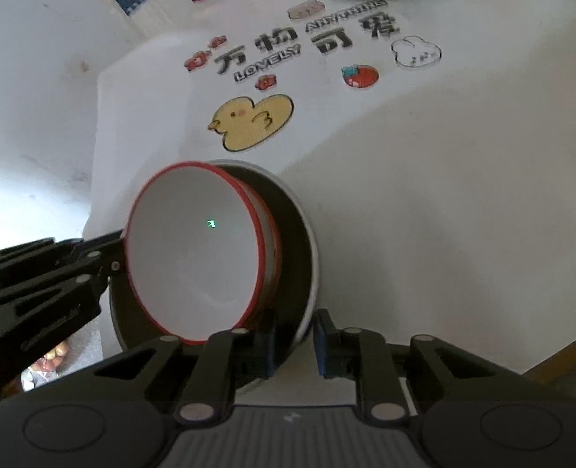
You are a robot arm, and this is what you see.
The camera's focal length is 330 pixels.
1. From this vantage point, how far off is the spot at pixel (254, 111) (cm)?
The depth is 24.6 cm.
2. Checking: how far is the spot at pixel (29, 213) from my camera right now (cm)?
Maybe 55.7 cm.
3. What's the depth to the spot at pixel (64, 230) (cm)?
65.4 cm, roughly.
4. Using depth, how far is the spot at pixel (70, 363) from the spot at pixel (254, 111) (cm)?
It comes to 131.0 cm.
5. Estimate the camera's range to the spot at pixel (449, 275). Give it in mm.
Approximately 161 mm.
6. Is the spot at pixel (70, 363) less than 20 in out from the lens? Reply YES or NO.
NO
